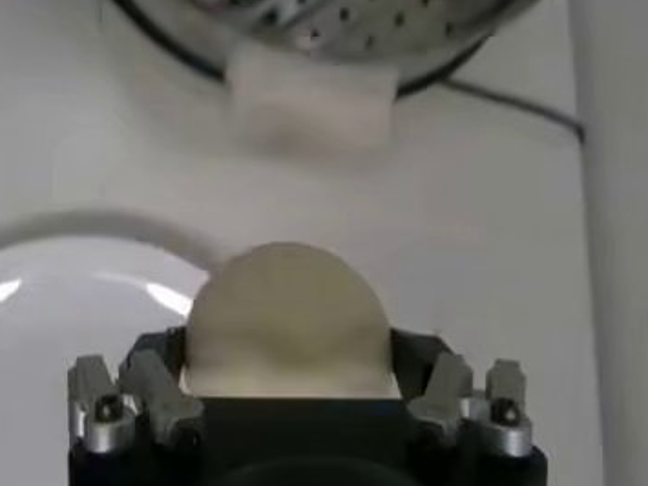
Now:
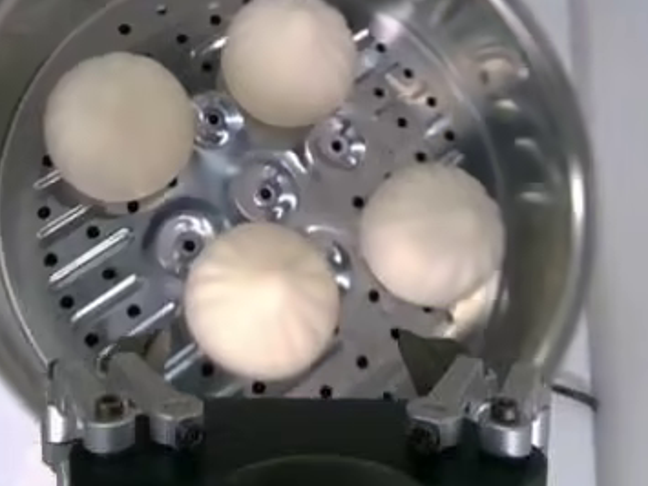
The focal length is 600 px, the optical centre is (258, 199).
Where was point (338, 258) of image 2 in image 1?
out of view
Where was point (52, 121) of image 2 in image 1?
out of view
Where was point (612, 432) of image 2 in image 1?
[596, 154]
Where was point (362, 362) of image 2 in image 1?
[397, 25]
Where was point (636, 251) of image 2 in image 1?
out of view
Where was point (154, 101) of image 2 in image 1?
out of view
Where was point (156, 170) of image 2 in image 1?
out of view
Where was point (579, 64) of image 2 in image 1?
out of view
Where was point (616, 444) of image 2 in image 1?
[600, 163]
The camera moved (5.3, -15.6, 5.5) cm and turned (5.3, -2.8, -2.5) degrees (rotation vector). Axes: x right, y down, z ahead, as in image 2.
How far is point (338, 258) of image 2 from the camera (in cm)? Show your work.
In image 1: out of view, so can't triangulate
Depth by eye ≈ 32.9 cm
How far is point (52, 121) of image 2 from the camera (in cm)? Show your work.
In image 1: out of view, so can't triangulate
Depth by eye ≈ 29.3 cm
